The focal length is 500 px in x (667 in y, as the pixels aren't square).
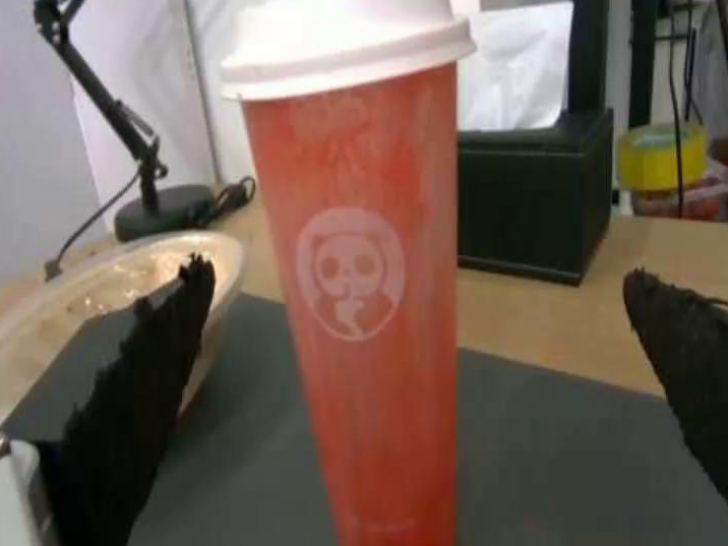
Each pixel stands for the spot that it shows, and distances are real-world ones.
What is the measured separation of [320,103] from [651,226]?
45.7 centimetres

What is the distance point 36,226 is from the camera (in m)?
1.050

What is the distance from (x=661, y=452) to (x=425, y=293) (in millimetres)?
187

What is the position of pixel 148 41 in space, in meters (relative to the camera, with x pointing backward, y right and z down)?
(-0.899, -0.388, -0.314)

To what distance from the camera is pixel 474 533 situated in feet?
0.823

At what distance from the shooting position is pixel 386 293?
166 millimetres

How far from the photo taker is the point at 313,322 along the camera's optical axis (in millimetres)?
175

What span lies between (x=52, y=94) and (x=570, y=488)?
3.823 feet

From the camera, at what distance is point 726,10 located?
6.121 ft

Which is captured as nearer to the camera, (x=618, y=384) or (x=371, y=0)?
(x=371, y=0)

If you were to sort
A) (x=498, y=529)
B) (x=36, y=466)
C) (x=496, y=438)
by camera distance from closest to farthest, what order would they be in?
(x=36, y=466) < (x=498, y=529) < (x=496, y=438)

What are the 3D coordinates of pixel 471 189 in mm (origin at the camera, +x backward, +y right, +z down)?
(-455, 100, -58)

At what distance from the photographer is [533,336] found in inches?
15.01

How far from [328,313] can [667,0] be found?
1.721m

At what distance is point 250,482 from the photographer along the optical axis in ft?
1.003

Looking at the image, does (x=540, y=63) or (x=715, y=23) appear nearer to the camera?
(x=540, y=63)

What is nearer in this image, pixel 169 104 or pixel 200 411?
pixel 200 411

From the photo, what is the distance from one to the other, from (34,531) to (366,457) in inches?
5.44

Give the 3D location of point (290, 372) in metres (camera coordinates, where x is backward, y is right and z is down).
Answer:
(-0.393, -0.058, 0.059)

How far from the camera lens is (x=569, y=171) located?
41.2cm

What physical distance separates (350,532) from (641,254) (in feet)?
1.196

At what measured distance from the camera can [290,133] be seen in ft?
0.500

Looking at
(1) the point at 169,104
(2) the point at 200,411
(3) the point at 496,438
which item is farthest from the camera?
(1) the point at 169,104
